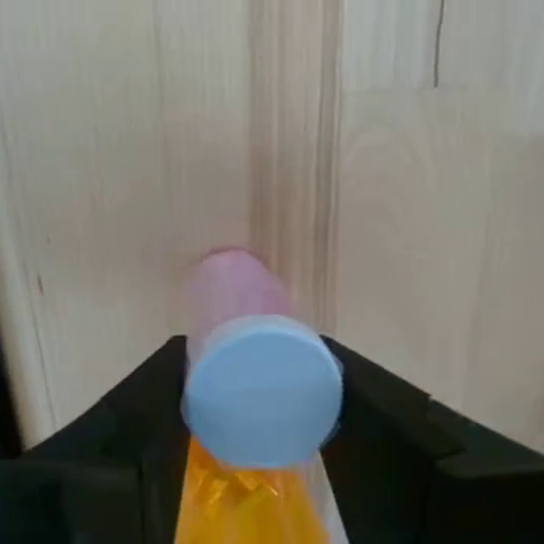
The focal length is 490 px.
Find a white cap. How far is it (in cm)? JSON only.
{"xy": [263, 392], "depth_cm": 8.0}
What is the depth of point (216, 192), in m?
0.136
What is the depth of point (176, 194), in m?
0.135
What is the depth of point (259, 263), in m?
0.138
